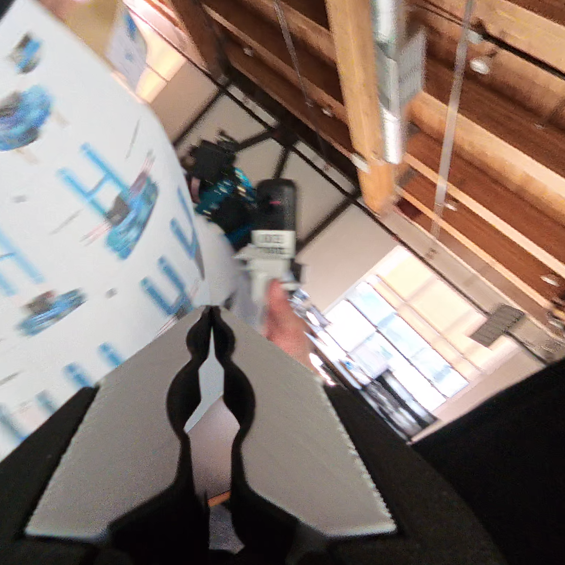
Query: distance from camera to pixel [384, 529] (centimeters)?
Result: ~6.2 centimeters
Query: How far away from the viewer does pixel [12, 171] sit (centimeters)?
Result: ~26.6 centimeters
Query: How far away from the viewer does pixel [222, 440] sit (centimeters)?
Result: ~36.9 centimeters
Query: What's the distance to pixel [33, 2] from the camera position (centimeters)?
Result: ~35.4 centimeters
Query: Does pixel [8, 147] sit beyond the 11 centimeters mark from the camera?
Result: yep
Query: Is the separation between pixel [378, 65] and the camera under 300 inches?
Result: yep
